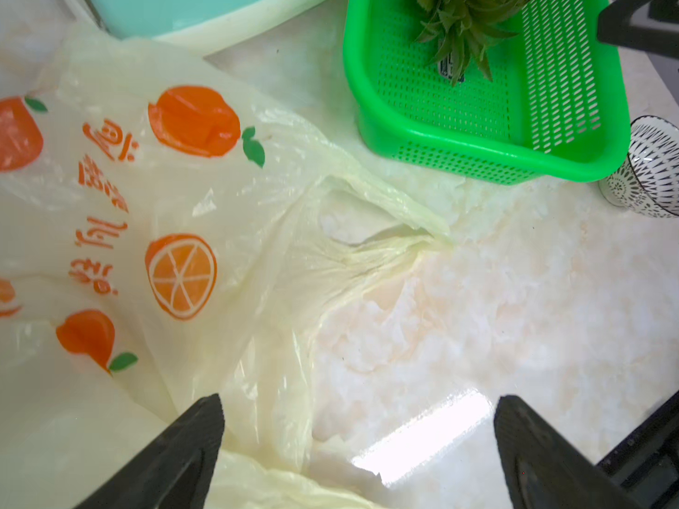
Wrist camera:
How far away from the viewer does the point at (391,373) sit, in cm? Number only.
27.5
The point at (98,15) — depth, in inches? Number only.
9.3
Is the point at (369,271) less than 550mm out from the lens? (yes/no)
yes
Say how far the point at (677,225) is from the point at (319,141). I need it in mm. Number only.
485
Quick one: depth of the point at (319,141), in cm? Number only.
24.1
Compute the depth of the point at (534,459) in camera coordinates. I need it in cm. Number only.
7.7
